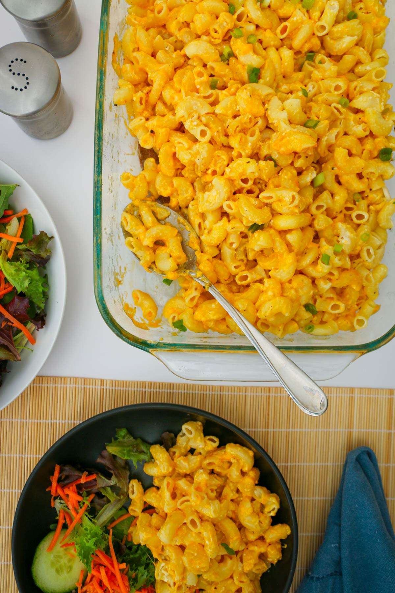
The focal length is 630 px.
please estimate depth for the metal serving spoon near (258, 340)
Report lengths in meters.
About 0.458 meters.

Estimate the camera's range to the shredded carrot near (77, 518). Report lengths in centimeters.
About 53.6 centimeters.

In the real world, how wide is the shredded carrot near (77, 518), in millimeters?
About 4 millimeters.

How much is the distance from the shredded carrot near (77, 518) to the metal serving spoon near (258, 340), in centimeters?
About 22.6 centimeters.

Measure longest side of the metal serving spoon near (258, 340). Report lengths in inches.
About 7.7 inches.

